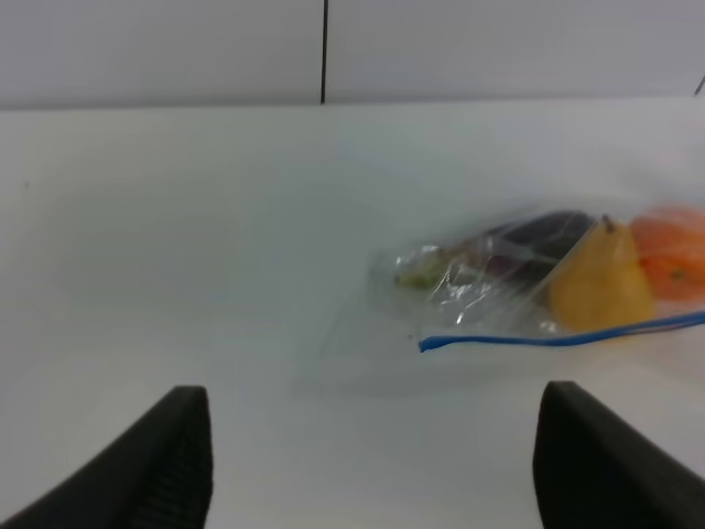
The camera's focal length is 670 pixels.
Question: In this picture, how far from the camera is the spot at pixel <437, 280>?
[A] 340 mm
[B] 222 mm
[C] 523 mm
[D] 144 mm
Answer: [C] 523 mm

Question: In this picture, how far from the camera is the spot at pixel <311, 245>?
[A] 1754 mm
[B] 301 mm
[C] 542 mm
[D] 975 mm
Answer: [C] 542 mm

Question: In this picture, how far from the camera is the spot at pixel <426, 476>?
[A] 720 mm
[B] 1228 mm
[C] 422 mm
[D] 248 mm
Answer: [C] 422 mm

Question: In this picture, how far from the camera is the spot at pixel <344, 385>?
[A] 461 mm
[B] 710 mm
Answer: [A] 461 mm

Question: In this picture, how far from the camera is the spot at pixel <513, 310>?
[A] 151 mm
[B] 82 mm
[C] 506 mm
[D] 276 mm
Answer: [C] 506 mm

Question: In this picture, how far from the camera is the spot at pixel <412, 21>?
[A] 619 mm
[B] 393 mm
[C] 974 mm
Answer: [A] 619 mm

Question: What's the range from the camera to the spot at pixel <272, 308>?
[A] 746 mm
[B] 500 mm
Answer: [B] 500 mm

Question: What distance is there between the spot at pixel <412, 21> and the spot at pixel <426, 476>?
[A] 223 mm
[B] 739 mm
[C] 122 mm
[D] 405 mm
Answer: [D] 405 mm

